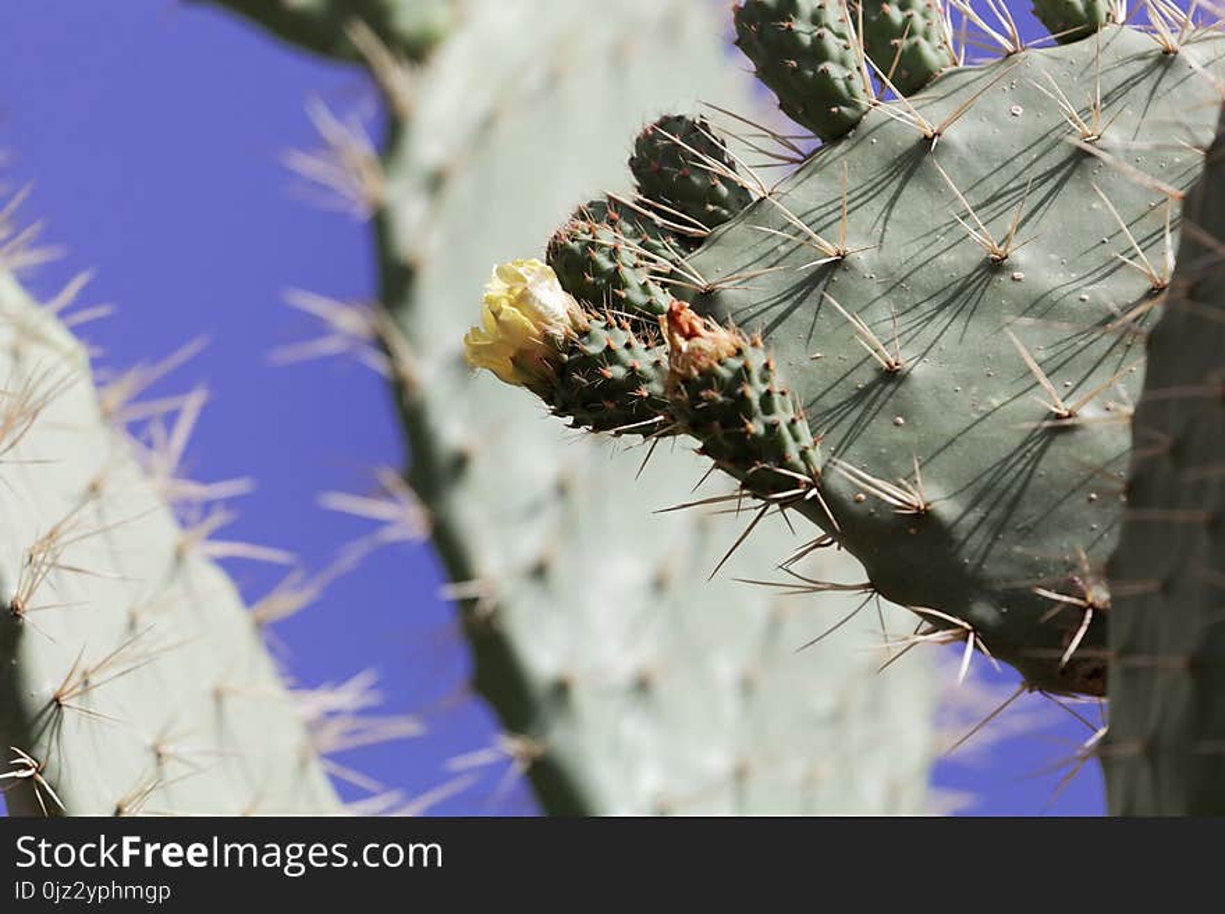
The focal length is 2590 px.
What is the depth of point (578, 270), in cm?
70.2
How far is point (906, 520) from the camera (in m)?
0.681
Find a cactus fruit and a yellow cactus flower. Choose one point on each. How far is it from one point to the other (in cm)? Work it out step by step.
Cactus fruit: at (615, 258), depth ≈ 70.1 cm
Yellow cactus flower: at (521, 323), depth ≈ 68.6 cm
Gap across the image ≈ 3.1 cm
Depth gap = 70.1 - 68.6 = 1.5 cm
Total distance = sqrt(gap across the image^2 + depth gap^2) = sqrt(3.1^2 + 1.5^2) = 3.4 cm
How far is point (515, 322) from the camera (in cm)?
68.6
